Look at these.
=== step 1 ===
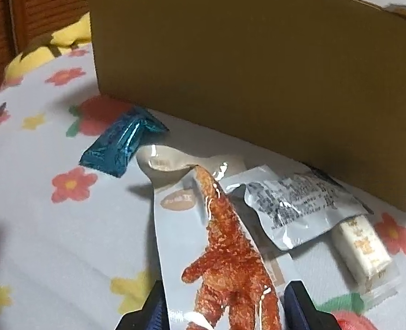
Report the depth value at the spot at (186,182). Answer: 156 millimeters
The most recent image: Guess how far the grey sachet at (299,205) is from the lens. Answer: 143 millimeters
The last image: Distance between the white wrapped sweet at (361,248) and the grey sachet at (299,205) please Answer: 41 millimeters
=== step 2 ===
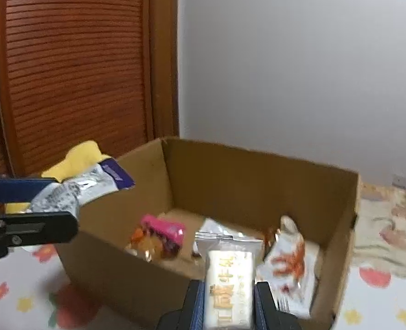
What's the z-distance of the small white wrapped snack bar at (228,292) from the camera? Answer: 105 millimeters
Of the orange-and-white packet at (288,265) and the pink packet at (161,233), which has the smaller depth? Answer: the orange-and-white packet
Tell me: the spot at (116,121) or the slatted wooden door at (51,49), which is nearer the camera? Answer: the slatted wooden door at (51,49)
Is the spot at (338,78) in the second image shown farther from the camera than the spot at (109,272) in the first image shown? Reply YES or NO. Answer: YES
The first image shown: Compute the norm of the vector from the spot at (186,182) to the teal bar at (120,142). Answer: 62 millimeters
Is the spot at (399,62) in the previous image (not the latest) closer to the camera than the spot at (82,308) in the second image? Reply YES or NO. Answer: YES
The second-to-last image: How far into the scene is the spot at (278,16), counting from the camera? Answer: 145 millimeters
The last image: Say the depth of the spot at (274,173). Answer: 376 millimeters
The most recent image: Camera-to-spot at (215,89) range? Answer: 2246 millimeters
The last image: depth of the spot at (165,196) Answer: 474 millimeters
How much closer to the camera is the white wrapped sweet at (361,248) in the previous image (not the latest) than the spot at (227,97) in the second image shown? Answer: 2092 millimeters
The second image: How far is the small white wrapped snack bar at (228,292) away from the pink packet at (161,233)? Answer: 273 millimeters
